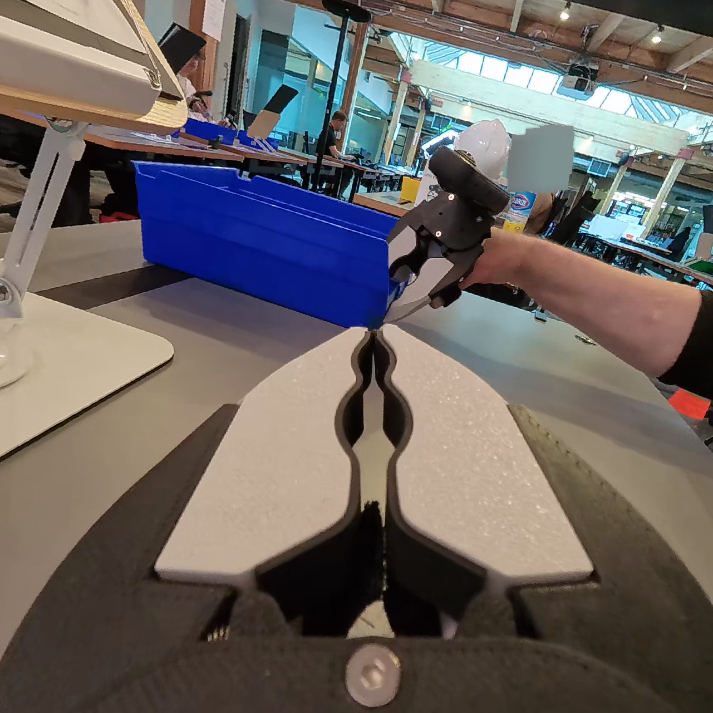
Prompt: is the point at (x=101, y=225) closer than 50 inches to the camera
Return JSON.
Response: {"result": true}

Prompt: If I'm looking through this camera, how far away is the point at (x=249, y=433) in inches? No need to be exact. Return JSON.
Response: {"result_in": 3}

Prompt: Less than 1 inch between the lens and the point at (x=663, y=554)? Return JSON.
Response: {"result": false}

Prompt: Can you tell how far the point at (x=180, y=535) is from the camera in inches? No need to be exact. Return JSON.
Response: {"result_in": 3}

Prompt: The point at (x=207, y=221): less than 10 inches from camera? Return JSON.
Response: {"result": false}

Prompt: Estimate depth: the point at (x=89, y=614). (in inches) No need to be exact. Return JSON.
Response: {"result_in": 2}

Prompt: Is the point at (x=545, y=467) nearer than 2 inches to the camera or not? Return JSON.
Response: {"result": false}

